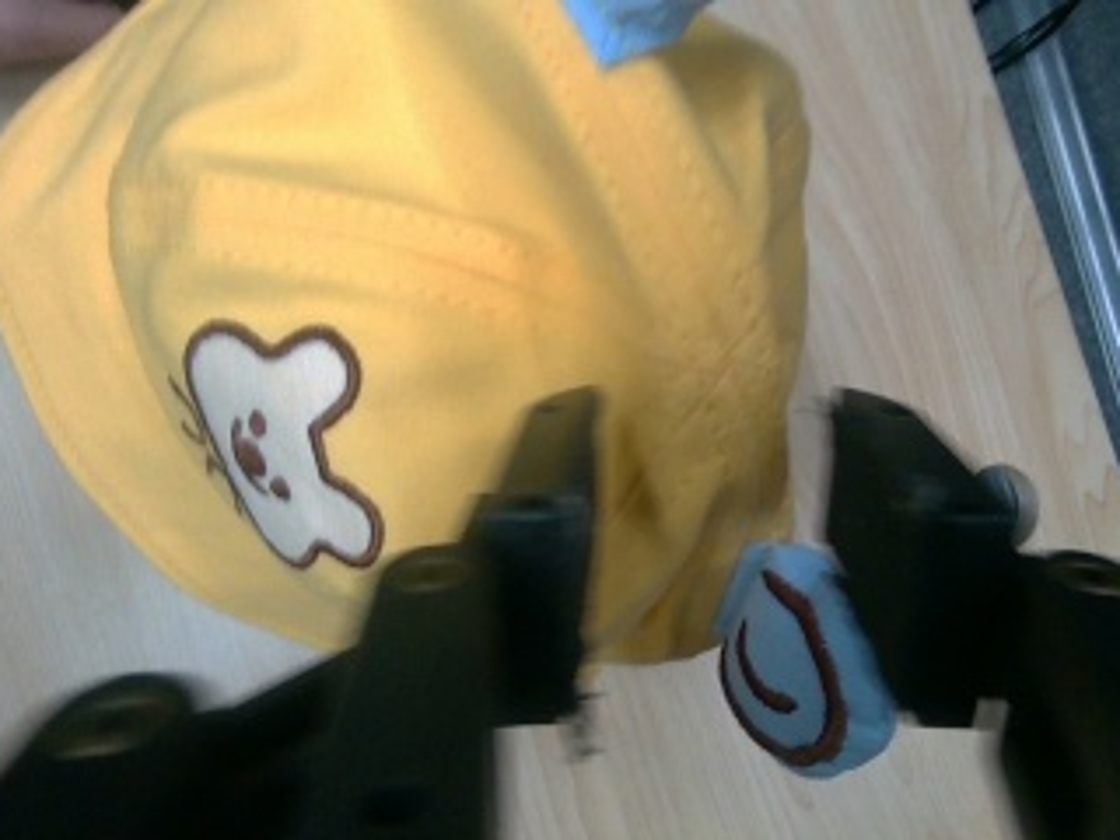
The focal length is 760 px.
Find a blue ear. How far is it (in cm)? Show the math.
Position in the image: (806, 694)
Edges: (746, 551), (840, 773)
Apparent span = sqrt((840 - 746)^2 + (773 - 551)^2) = 241 px
Real span: about 3.2 cm
Distance from the camera = focal length * real span / apparent span = 760 * 3.2 / 241 = 10.1 cm
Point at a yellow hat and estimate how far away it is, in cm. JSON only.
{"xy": [355, 222], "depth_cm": 11.8}
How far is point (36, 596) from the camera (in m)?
0.33
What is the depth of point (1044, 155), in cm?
118.7
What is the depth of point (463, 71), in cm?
11.8
